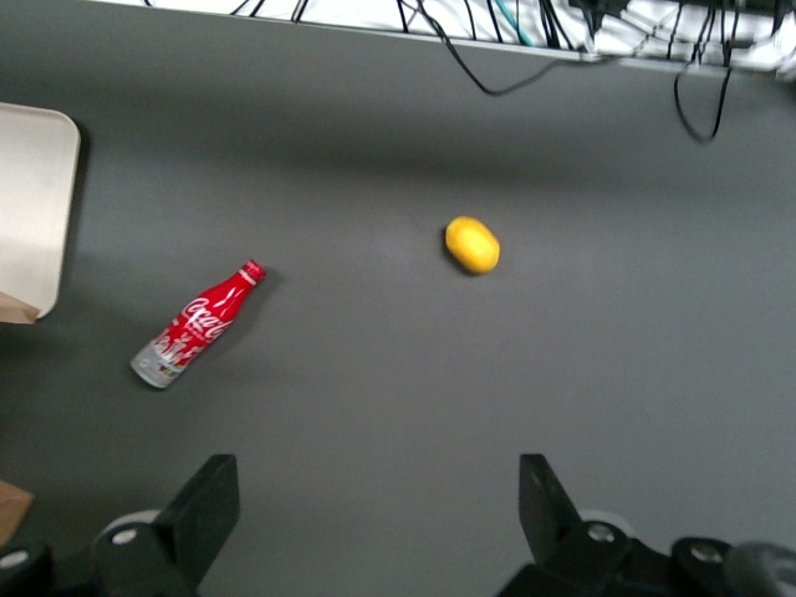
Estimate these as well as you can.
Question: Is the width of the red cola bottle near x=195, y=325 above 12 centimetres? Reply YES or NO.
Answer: NO.

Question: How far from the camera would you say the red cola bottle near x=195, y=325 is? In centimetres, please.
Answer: 57.2

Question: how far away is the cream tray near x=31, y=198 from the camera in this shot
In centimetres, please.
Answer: 60.9

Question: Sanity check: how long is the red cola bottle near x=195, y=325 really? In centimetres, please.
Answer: 19.6

